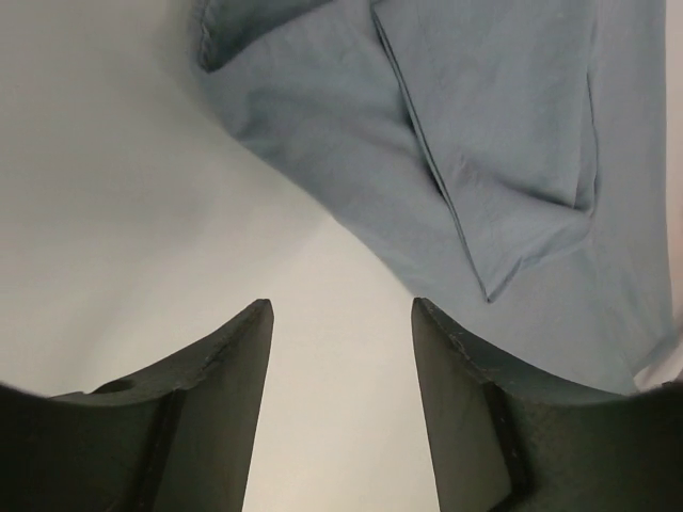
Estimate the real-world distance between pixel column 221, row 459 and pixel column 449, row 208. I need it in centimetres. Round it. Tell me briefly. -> The distance of pixel column 221, row 459 from pixel column 449, row 208 is about 19 centimetres.
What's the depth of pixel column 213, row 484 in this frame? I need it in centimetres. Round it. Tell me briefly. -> The range from the camera to pixel column 213, row 484 is 8 centimetres.
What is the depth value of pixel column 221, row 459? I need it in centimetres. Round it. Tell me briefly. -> The z-distance from the camera to pixel column 221, row 459 is 9 centimetres.
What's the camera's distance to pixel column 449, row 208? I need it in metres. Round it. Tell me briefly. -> Measured from the camera, pixel column 449, row 208 is 0.24 metres away.
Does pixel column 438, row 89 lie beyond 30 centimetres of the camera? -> Nope
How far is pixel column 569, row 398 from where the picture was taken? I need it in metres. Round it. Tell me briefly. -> In this image, the depth of pixel column 569, row 398 is roughly 0.06 metres.
